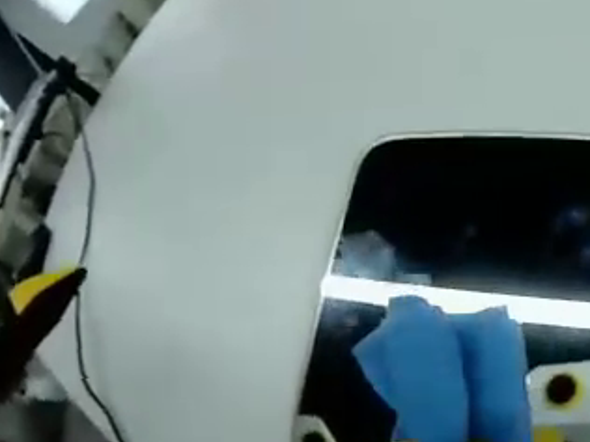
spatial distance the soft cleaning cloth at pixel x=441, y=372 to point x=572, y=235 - 7.1 cm
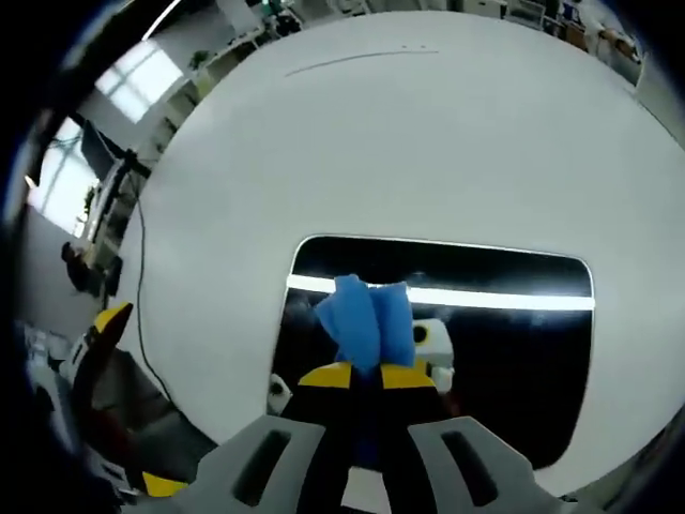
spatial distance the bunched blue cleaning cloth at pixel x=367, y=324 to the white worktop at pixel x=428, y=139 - 16.4 cm
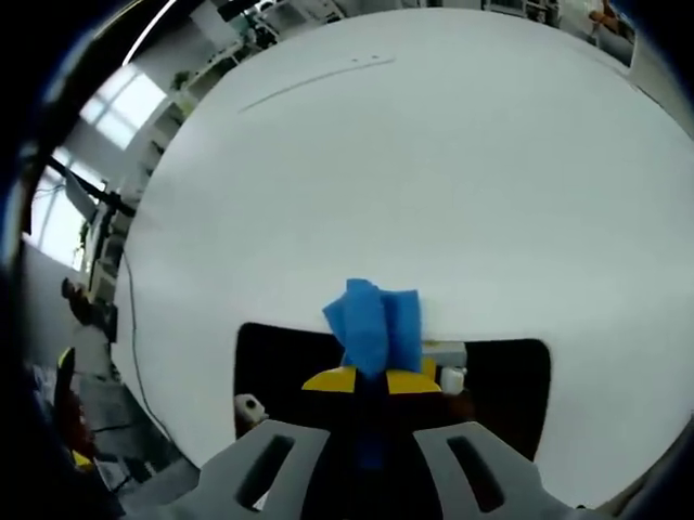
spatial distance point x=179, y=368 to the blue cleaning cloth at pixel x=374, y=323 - 25.5 cm
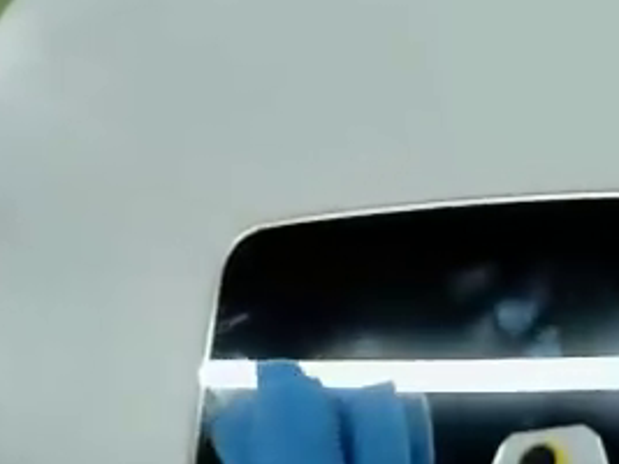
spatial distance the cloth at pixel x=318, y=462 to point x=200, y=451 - 6.7 cm
